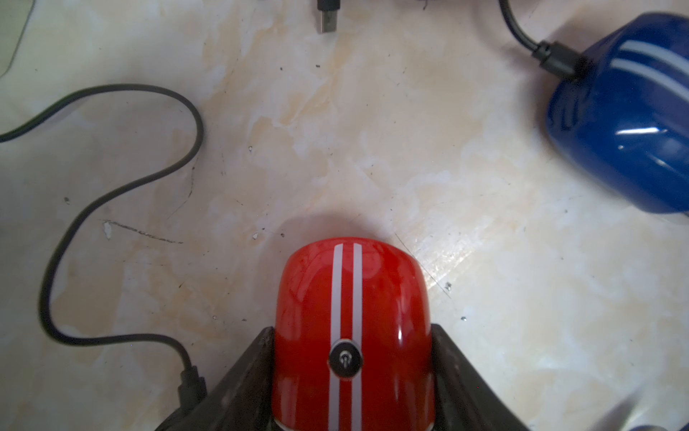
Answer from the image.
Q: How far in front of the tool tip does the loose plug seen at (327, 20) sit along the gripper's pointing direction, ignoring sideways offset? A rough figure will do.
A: 7 centimeters.
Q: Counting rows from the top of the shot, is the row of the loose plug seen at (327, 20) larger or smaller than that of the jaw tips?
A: Smaller.
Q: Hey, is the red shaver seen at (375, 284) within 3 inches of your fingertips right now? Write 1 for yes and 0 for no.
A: 1
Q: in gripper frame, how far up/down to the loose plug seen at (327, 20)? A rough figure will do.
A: Up: 11 centimeters.
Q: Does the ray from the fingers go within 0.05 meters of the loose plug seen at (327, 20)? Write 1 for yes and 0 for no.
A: 0
